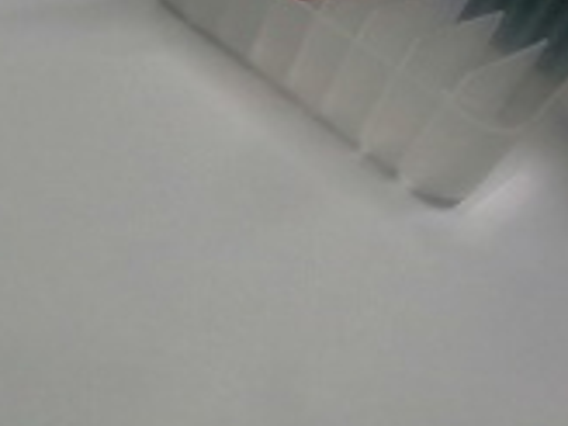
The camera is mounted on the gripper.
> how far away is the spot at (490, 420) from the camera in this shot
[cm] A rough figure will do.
28 cm
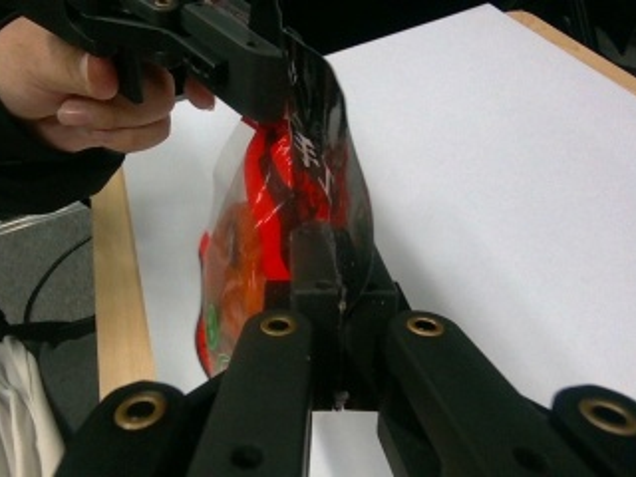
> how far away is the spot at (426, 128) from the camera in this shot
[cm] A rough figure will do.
44 cm
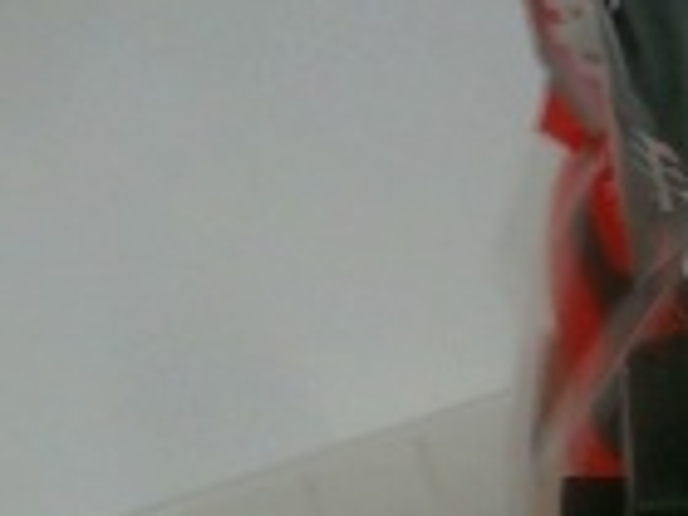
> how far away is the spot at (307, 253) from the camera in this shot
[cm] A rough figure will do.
34 cm
